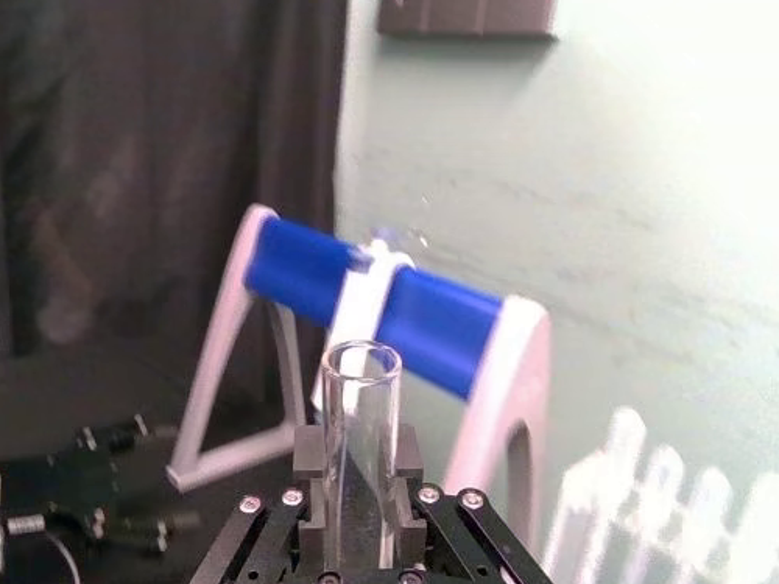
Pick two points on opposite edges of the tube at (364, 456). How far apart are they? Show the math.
True span ≈ 1.5 cm
Edge pixels: (326, 456), (394, 456)
Span in the image = 394 - 326 = 68 px
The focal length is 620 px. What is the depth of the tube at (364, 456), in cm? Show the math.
Depth = focal length × true span / span in the image = 620 × 1.5 / 68 = 13.7 cm
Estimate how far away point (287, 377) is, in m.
0.667
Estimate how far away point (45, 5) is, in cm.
70.6
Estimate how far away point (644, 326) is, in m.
0.709
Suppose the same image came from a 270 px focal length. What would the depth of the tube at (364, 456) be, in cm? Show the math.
Depth = focal length × true span / span in the image = 270 × 1.5 / 68 = 6.0 cm
